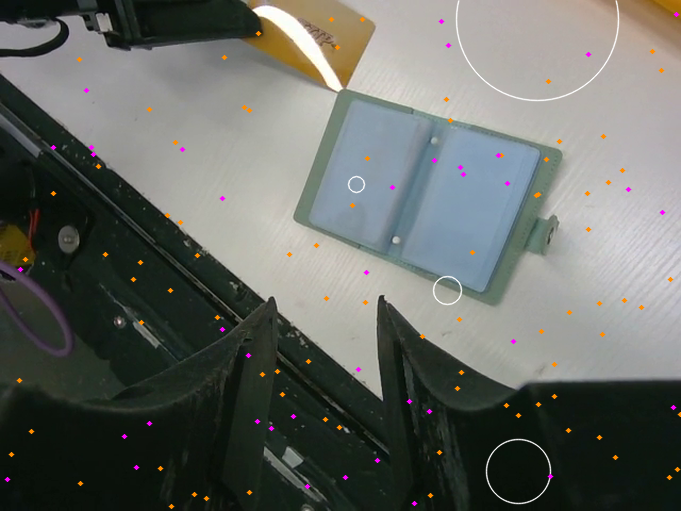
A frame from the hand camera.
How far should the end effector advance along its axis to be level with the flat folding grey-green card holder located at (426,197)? approx. 129 millimetres
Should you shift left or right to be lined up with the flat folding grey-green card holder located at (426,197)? right
